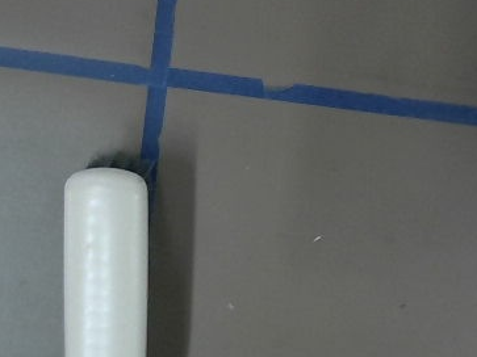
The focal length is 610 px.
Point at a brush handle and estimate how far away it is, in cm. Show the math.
Location: (105, 248)
Edge pixels: (66, 352), (145, 352)
Span in pixels = 145 - 66 = 79 px
Real span ≈ 3.7 cm
Distance from the camera = focal length · real span / span in pixels = 610 · 3.7 / 79 = 28.6 cm
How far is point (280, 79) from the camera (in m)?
0.321
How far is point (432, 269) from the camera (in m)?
0.343
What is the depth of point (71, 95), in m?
0.318
